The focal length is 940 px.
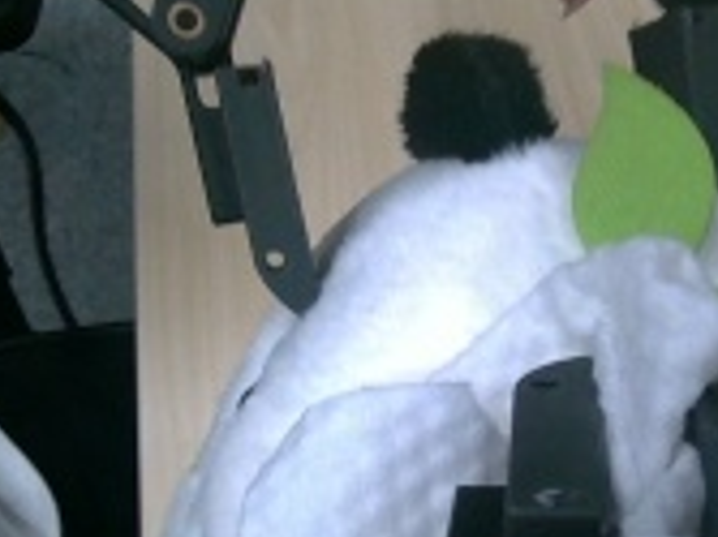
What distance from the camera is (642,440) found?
0.094m

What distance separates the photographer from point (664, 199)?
14.6cm

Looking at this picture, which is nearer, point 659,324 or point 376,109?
point 659,324

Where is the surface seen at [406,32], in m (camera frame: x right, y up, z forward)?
(0.024, 0.108, 0.444)

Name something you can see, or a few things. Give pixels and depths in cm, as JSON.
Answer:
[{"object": "white textured wipe", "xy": [359, 496], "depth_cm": 10.6}, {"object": "green leaves", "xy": [651, 173], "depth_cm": 14.9}]

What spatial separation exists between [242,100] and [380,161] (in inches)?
10.15

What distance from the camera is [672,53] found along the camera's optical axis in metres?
0.158

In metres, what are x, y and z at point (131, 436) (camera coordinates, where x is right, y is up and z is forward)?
(-0.109, -0.083, 0.480)

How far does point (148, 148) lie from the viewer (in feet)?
1.407

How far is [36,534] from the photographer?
0.423 m

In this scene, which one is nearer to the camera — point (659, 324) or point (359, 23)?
point (659, 324)

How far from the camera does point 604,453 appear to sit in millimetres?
86

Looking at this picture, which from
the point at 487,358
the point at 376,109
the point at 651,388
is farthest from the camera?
the point at 376,109

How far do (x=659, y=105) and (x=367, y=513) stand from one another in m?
0.091

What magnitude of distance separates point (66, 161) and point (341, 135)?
0.985 meters

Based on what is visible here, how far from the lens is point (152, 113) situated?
1.443 feet

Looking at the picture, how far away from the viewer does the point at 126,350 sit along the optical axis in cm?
56.9

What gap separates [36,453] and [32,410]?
0.096 feet
